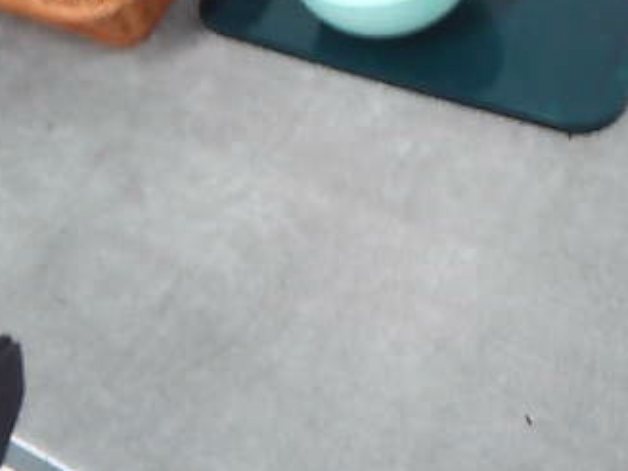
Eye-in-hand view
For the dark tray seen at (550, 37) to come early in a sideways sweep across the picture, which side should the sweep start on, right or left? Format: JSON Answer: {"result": "right"}
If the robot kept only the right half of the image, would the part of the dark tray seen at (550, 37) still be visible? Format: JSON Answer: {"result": "yes"}
